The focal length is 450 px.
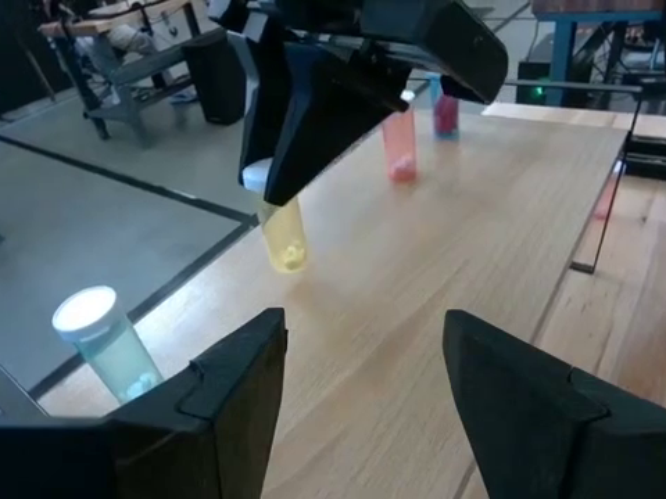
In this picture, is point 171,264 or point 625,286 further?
point 171,264

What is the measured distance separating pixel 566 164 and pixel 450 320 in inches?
10.75

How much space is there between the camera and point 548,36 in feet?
5.456

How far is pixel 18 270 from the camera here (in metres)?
2.172

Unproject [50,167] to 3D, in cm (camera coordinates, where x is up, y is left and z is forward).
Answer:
(59.0, 202.0, 318.7)

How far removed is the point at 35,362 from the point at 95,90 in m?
2.711

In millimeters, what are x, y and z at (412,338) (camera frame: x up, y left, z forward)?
(-44, -39, 222)

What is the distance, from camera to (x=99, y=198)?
8.712ft

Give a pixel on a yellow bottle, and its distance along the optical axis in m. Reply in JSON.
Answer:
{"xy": [285, 234], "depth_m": 0.247}

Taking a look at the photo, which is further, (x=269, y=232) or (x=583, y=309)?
(x=583, y=309)

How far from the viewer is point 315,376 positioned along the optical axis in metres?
0.213

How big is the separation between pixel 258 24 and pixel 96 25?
3237mm

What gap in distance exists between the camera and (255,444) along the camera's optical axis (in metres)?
0.076

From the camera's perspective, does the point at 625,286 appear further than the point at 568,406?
Yes

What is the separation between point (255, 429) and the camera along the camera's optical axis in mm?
75

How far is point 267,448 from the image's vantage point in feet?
0.280

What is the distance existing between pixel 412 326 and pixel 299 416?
0.072 metres

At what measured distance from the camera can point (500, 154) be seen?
1.149 feet
